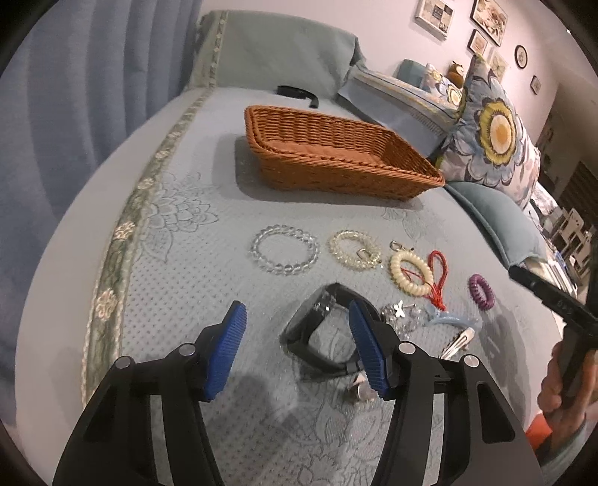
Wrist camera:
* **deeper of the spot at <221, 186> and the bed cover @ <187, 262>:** the spot at <221, 186>
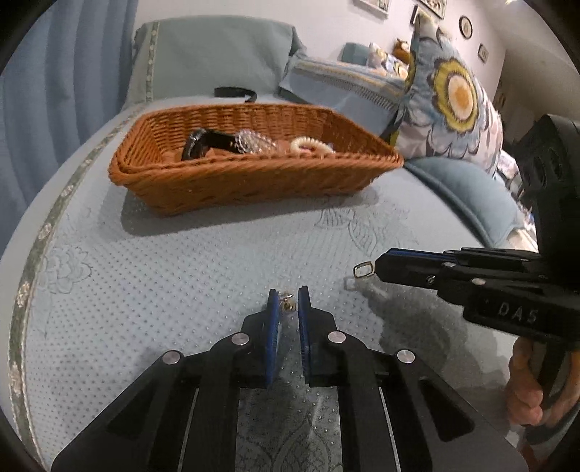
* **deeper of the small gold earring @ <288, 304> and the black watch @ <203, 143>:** the black watch
